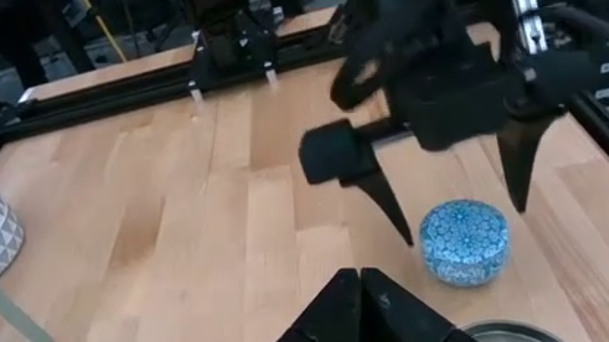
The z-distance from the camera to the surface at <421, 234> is 35 centimetres.
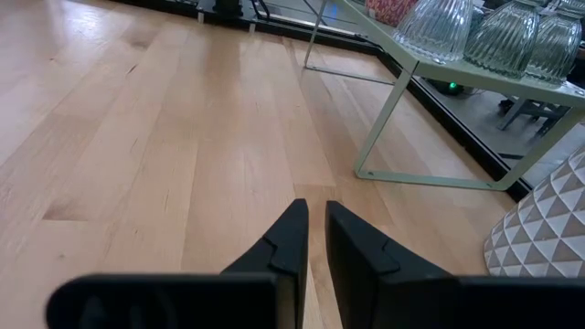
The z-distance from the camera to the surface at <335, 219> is 9 centimetres.
